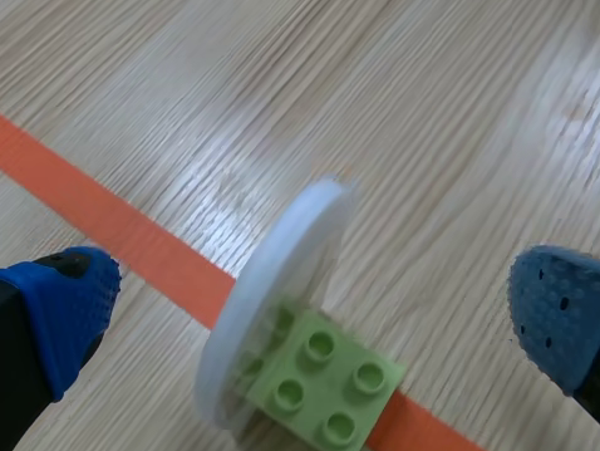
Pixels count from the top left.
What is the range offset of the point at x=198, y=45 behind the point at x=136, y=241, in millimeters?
38 mm
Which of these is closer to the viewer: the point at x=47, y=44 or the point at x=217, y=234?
the point at x=217, y=234
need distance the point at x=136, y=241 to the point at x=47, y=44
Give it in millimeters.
118 mm
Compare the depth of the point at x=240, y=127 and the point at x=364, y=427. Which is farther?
the point at x=240, y=127
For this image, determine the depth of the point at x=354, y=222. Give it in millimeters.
175 mm
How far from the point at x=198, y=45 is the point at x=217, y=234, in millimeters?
92 mm
